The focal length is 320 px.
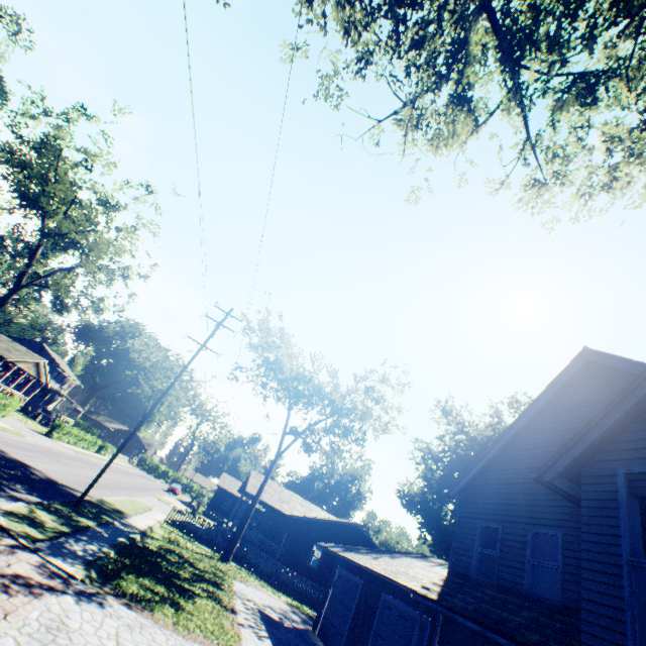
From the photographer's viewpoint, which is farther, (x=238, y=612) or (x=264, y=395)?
(x=264, y=395)

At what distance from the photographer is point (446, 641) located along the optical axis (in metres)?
9.52

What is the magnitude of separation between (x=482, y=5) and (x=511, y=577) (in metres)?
14.2

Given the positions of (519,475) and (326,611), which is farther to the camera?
(326,611)

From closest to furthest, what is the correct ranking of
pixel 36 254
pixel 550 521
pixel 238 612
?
pixel 550 521 → pixel 238 612 → pixel 36 254

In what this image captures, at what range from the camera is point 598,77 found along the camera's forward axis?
7746mm

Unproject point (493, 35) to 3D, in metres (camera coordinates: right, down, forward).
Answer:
(4.30, -7.27, 8.17)

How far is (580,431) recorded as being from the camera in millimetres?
7289

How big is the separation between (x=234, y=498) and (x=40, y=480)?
43325mm

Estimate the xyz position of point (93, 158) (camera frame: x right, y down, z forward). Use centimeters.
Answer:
(-1798, -1285, 2530)

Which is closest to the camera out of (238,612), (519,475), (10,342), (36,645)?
(36,645)

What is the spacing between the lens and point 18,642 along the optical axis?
16.8 ft

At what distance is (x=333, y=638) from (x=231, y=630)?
283 inches

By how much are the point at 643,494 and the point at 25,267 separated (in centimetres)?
3723

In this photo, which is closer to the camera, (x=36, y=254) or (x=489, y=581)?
(x=489, y=581)

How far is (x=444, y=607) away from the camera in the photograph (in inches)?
343

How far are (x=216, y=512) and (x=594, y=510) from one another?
56.6 meters

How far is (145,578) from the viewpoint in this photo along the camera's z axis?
34.8ft

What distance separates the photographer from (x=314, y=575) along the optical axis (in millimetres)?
27844

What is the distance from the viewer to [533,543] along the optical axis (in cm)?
891

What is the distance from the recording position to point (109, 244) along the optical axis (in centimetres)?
2595

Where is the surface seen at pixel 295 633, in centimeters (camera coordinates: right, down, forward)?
(-123, 1376, 1432)

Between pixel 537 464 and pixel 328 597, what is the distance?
45.8ft
